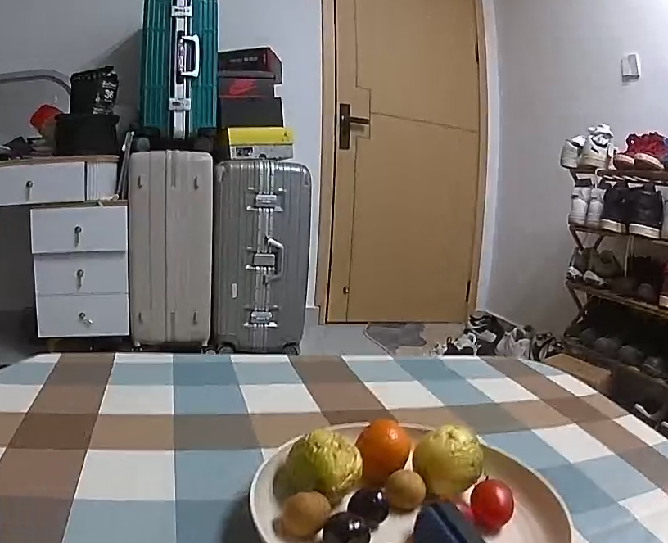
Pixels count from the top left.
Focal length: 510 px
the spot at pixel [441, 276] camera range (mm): 2690
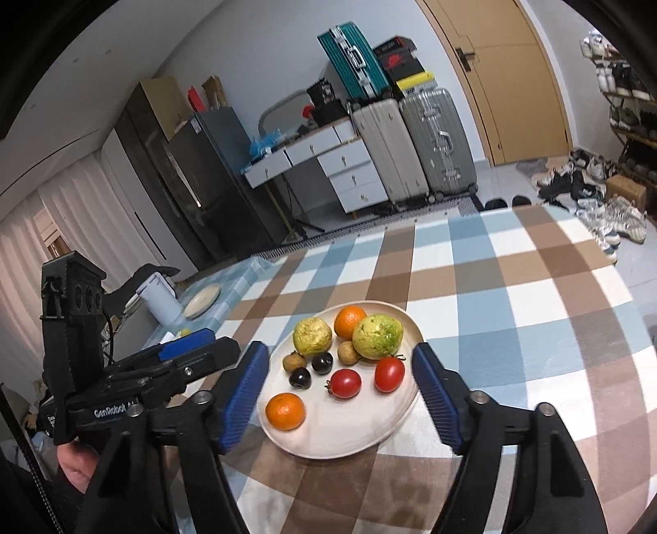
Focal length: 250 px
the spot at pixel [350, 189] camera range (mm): 1713
